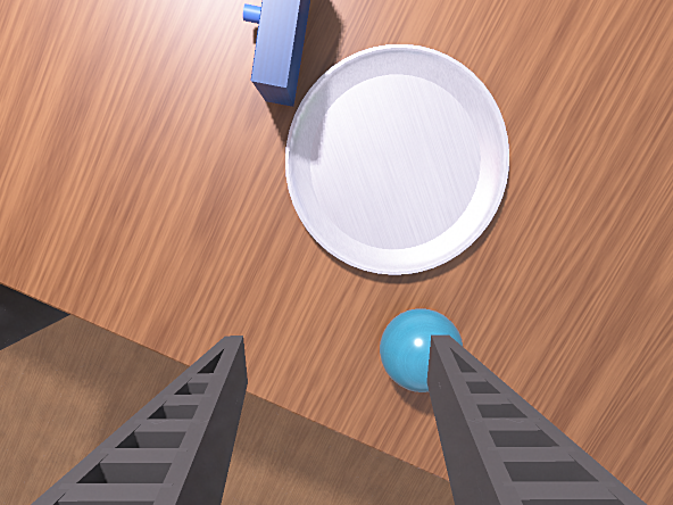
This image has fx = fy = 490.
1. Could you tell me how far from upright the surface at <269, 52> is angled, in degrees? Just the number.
90
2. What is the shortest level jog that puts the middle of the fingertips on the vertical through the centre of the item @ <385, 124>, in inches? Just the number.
2.9
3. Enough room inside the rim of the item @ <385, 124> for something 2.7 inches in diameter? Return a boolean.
True
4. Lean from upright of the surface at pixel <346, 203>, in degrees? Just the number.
90
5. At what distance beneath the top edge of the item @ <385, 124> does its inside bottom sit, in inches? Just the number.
0.4
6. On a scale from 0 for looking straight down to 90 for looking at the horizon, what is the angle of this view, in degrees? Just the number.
8
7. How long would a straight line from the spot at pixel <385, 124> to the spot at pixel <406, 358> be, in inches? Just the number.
6.2
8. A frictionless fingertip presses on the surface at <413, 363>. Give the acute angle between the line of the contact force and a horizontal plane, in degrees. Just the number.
68
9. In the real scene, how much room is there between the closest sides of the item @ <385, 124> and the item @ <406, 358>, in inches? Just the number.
1.0
